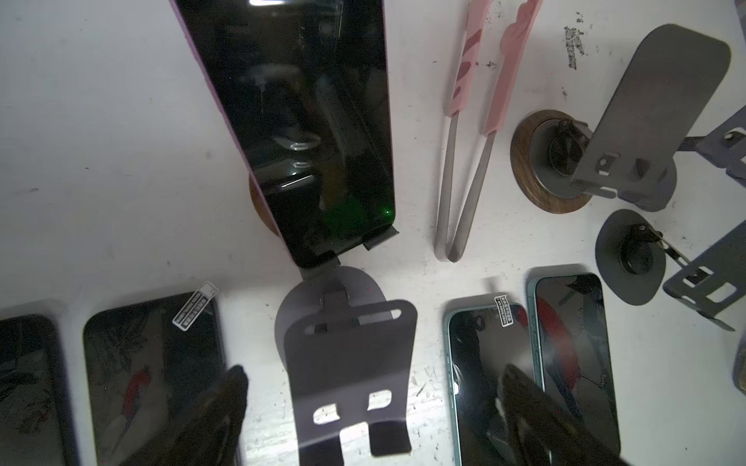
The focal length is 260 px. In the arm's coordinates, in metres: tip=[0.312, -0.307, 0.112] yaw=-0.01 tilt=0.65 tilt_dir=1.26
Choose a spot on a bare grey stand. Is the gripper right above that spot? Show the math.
Bare grey stand: pixel (347, 350)
Going straight down, the gripper lands at: (360, 364)
Error right in the image ~ -0.007 m
Error up in the image ~ 0.006 m
Image right, in the arm's axes = (cos(yaw), sin(yaw)) = (cos(-0.01), sin(-0.01)) = (1.000, -0.010)
Image up, in the arm's axes = (-sin(yaw), cos(yaw)) = (0.010, 1.000)
Move = error right * image right + error up * image up = -0.007 * (1.000, -0.010) + 0.006 * (0.010, 1.000) = (-0.007, 0.006) m
Target = tip + move = (0.312, -0.307) + (-0.007, 0.006) = (0.305, -0.301) m
Length of the move = sqrt((-0.007)**2 + 0.006**2) = 0.009 m
Lined up (within 0.02 m)? 0.009 < 0.02, so yes
